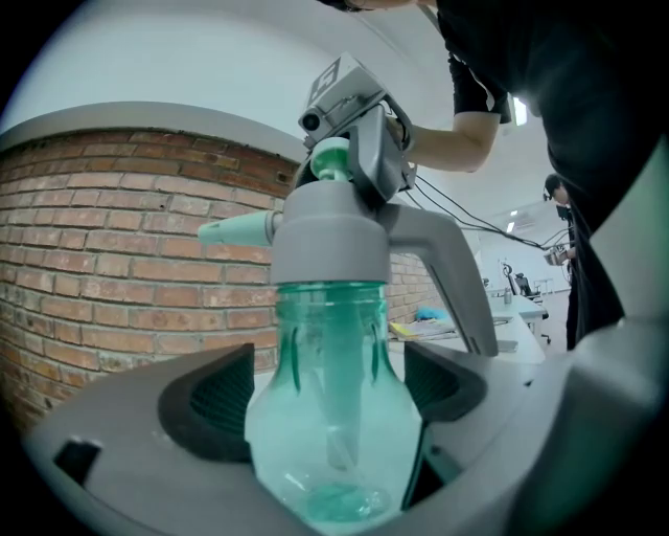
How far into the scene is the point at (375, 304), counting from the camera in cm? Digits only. 7.7
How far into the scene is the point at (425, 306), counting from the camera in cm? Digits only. 106.1
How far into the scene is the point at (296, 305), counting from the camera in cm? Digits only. 7.4
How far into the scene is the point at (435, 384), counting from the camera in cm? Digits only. 6.3
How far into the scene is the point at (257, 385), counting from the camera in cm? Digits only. 30.6
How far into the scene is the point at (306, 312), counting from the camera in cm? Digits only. 7.1
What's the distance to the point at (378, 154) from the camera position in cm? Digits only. 6.7
